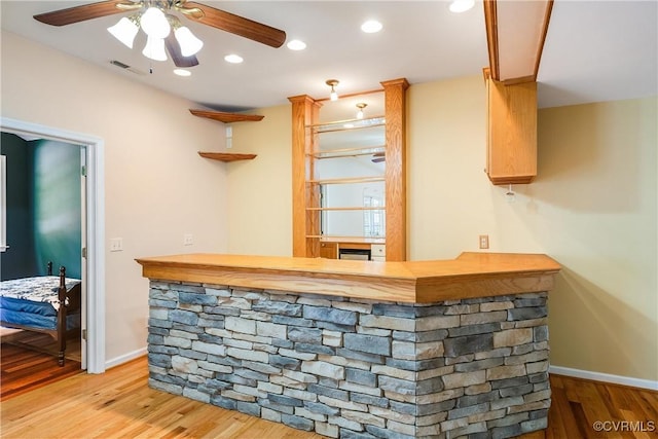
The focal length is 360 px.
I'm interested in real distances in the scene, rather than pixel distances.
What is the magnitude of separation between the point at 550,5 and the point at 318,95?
2486mm

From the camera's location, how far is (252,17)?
233 cm

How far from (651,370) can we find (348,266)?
105 inches

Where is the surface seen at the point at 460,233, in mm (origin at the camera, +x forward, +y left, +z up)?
(3293, -1186, -130)

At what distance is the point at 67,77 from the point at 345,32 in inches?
88.0

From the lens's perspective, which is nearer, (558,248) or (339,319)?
(339,319)

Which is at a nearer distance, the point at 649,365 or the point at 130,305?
the point at 649,365

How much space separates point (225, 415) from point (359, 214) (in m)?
4.67

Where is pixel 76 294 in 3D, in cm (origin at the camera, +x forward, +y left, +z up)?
(347, 241, -72)

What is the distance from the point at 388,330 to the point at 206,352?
1339 millimetres

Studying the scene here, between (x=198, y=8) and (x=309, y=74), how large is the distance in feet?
5.04

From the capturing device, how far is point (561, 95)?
277cm

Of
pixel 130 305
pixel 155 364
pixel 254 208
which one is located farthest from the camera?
pixel 254 208

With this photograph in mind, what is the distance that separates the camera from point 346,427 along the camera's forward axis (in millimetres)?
2098

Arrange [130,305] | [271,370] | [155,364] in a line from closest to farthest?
[271,370] → [155,364] → [130,305]

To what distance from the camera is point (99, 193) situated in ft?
10.2

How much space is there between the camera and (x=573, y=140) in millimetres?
3002

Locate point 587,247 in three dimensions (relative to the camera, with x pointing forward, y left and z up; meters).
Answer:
(2.96, -2.10, -0.23)

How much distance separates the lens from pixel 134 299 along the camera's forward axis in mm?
3438

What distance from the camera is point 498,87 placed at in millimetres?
2646

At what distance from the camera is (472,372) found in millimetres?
2020

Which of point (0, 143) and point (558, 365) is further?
point (0, 143)

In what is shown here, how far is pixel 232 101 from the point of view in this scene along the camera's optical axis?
4008 mm
